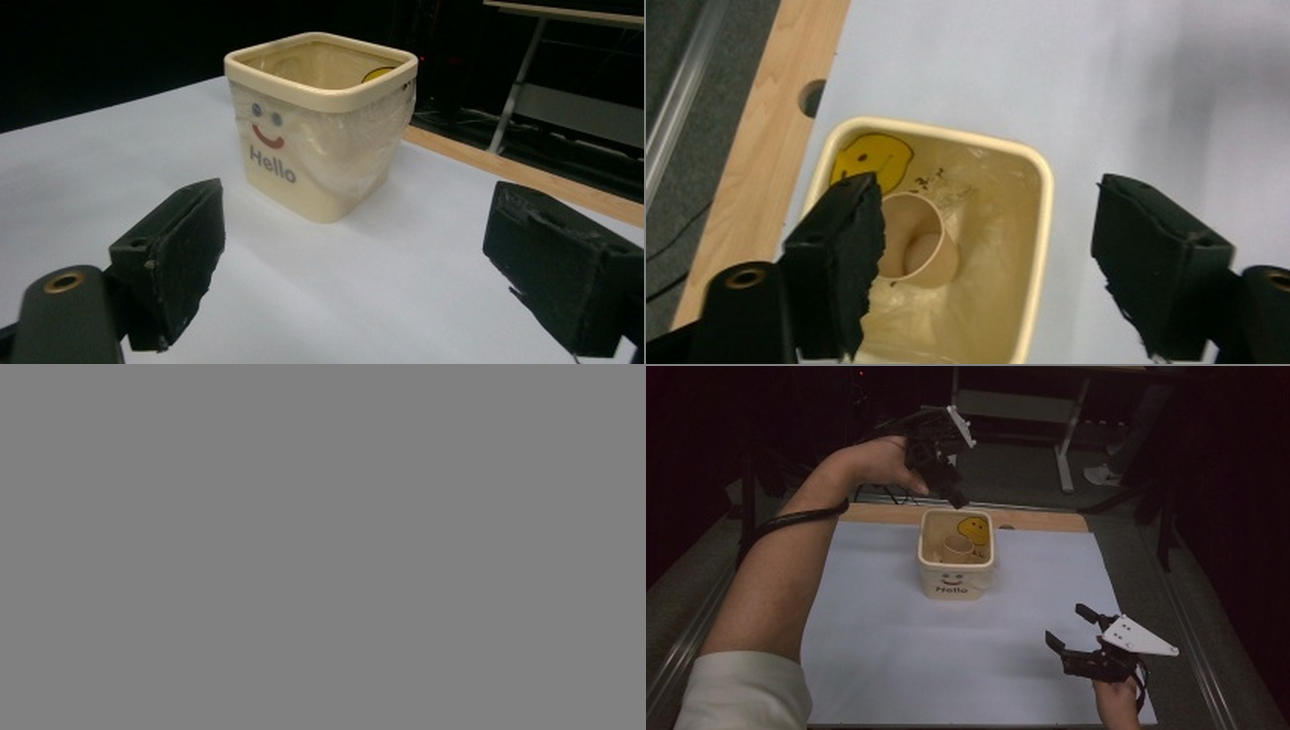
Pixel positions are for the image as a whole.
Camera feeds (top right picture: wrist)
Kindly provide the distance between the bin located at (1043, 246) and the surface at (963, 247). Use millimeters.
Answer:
It comes to 150mm.
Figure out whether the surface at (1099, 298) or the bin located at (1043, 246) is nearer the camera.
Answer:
Going with the bin located at (1043, 246).
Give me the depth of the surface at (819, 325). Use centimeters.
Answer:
Roughly 7cm from the viewpoint.
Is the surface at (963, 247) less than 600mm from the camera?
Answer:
yes
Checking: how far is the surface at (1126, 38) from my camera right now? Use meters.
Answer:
Close to 0.45m.
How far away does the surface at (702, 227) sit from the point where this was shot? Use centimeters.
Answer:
It's roughly 107cm from the lens.
